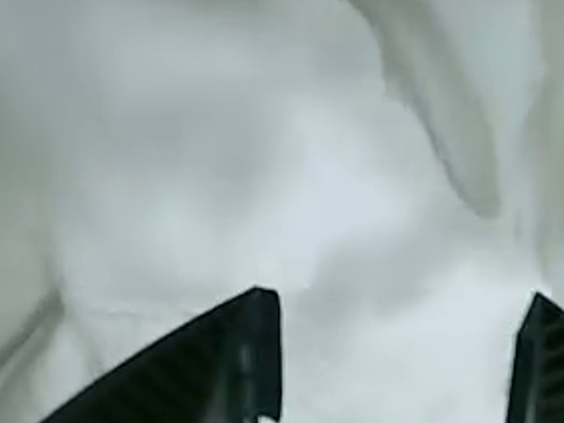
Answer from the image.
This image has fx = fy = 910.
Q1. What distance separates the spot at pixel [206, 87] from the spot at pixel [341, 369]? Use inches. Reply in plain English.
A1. In the real scene, the spot at pixel [206, 87] and the spot at pixel [341, 369] are separated by 2.5 inches, point to point.

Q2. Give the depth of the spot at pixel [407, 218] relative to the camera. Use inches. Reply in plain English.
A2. Relative to the camera, the spot at pixel [407, 218] sits at a depth of 6.8 inches.

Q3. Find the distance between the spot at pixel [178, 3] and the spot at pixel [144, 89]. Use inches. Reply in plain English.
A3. The spot at pixel [178, 3] and the spot at pixel [144, 89] sit about 0.7 inches from each other.

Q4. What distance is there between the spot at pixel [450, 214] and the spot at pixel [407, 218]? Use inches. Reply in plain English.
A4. The straight-line distance between the spot at pixel [450, 214] and the spot at pixel [407, 218] is 0.3 inches.

